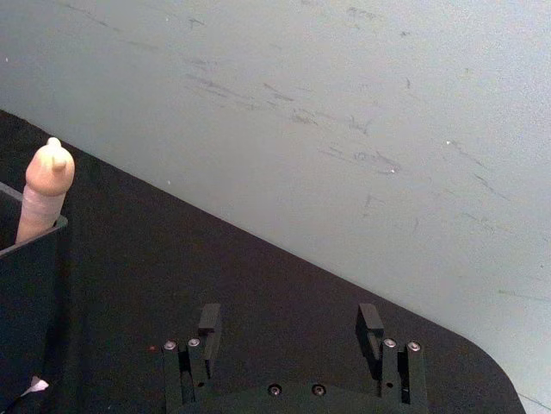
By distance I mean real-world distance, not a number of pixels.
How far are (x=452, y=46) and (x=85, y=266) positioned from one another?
407 mm

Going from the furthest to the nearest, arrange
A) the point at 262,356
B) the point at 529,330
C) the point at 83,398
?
the point at 529,330 → the point at 262,356 → the point at 83,398

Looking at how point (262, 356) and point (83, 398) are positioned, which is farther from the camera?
point (262, 356)

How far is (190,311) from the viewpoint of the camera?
31.2 centimetres

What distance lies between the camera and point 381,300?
16.44 inches

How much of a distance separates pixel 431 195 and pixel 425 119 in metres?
0.085

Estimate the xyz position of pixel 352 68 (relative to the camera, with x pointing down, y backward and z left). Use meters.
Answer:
(-0.147, -0.357, -0.083)

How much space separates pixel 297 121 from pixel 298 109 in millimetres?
14

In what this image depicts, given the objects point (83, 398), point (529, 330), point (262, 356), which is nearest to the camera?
point (83, 398)

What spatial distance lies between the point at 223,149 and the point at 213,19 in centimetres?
14.8

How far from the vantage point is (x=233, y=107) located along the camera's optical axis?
1.341ft

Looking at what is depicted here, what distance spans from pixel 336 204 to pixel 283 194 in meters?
0.067

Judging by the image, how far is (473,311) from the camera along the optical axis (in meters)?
0.416

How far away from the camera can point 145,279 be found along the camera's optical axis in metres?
0.324

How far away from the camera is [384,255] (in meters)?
0.422

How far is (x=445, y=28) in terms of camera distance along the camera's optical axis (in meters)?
0.322

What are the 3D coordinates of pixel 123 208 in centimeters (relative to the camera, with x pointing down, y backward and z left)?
(0.1, -39.8, 17.7)

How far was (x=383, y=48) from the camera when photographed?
34.3 cm

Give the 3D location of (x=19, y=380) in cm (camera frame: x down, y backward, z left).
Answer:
(10.3, -20.0, 15.1)

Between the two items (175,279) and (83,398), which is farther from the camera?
(175,279)

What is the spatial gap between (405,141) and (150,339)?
1.040 ft

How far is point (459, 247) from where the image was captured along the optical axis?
39.4 centimetres

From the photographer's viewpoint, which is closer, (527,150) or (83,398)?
(83,398)
